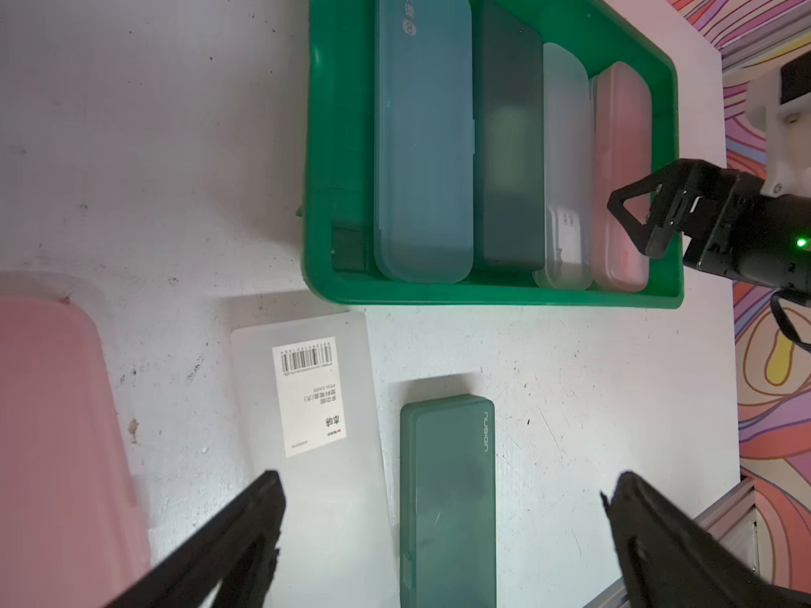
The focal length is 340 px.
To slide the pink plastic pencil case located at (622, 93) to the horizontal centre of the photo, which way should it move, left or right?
left
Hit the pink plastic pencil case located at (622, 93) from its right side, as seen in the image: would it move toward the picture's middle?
yes
